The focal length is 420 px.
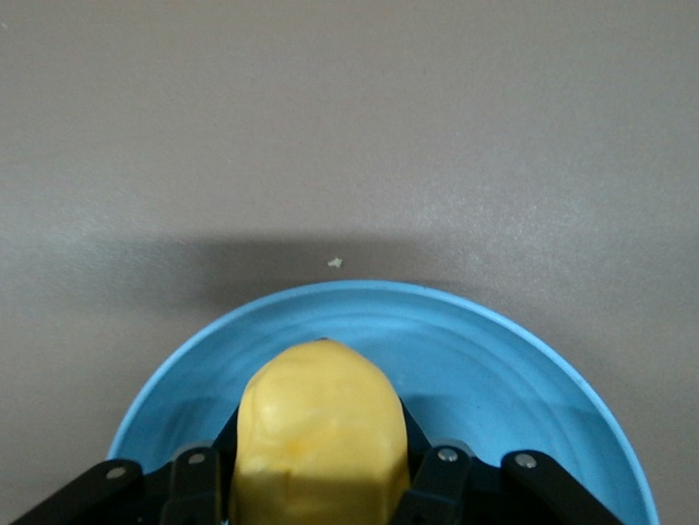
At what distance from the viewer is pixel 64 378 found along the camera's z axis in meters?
0.182

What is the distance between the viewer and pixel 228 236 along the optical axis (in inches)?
6.85

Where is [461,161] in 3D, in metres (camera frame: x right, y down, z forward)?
(0.043, -0.040, 0.164)

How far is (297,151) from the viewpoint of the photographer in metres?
0.171

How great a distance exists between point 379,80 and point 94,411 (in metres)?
0.184

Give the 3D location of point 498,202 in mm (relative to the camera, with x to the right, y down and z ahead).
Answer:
(57, -24, 163)

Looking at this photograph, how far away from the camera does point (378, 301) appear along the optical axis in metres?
0.159

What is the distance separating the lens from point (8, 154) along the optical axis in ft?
0.599

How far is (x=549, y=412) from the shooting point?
154 mm

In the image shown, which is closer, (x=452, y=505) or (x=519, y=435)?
(x=452, y=505)

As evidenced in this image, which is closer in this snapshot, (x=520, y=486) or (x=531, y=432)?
(x=520, y=486)

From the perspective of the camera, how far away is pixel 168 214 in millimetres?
176

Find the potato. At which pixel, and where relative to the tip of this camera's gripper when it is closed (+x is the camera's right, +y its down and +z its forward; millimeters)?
(320, 431), offset (2, -13, -46)

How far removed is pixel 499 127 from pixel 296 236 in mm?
90

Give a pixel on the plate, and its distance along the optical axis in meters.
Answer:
(501, 350), 0.154 meters

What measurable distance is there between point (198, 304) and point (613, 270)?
0.542 feet

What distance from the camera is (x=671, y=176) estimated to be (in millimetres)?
157

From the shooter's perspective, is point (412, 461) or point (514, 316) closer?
point (412, 461)

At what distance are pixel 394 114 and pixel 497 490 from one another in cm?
13.2
